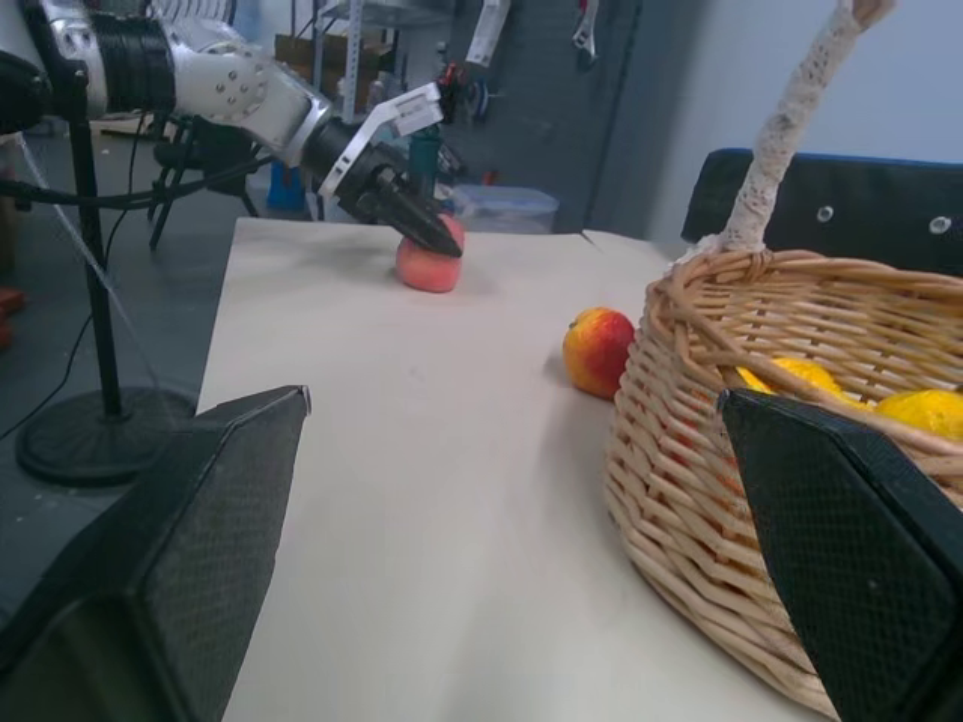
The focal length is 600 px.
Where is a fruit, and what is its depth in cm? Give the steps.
Pixel: (599, 334)
Edge pixels: (582, 389), (609, 309)
Apparent size = sqrt((609 - 582)**2 + (389 - 309)**2) = 84 px
Actual size ~ 5.2 cm
Depth = focal length * actual size / apparent size = 600 * 5.2 / 84 = 37.1 cm
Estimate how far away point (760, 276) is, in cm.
31.1
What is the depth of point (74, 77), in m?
0.35
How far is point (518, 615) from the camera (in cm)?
22.0
